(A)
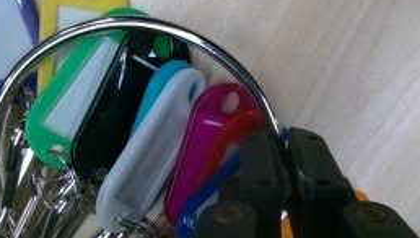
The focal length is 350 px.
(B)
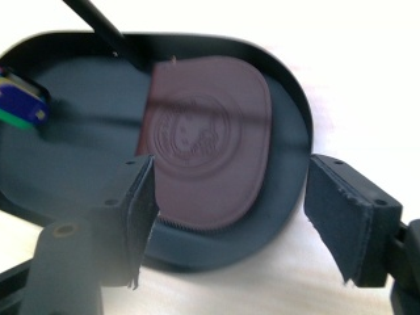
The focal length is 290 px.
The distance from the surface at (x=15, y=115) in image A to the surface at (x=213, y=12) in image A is 6.4 centimeters.
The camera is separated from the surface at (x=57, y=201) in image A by 10.9 centimeters.
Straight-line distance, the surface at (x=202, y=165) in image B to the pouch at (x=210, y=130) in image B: 2.2 centimeters.
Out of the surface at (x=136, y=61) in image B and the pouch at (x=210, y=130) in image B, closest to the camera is the pouch at (x=210, y=130) in image B.
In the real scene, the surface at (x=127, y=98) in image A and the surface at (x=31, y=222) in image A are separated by 5.0 centimeters, point to point.
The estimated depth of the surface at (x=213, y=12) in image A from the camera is 10.7 centimeters.
